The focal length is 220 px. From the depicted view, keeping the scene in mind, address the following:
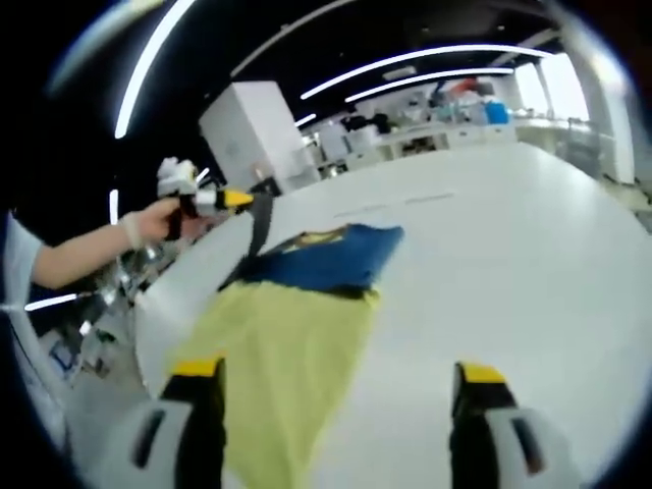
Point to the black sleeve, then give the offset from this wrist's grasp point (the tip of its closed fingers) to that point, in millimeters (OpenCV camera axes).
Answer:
[260, 229], offset (-138, -112, 216)

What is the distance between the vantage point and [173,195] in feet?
0.918

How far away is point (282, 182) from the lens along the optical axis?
2.706m

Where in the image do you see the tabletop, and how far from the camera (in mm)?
(509, 265), 188 mm

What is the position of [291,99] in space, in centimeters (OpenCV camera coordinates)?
(-105.1, -397.8, 399.7)

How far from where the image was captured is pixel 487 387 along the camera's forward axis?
0.207 feet

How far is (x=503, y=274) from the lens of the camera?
0.184 metres

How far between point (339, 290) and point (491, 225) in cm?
24.9

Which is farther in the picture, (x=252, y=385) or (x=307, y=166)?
(x=307, y=166)

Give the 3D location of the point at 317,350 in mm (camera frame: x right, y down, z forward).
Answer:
(-18, 91, 209)

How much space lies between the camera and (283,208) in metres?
0.909

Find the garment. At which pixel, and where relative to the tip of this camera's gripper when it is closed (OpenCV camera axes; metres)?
[290, 316], offset (-0.070, 0.015, 0.145)

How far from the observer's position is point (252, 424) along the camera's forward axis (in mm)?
151

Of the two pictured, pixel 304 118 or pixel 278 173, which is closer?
pixel 278 173

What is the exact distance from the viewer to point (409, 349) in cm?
17.4

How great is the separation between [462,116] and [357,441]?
616.8 cm

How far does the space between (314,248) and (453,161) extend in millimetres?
570

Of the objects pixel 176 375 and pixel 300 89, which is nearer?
pixel 176 375

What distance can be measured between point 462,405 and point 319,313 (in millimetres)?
205

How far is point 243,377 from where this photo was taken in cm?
20.8
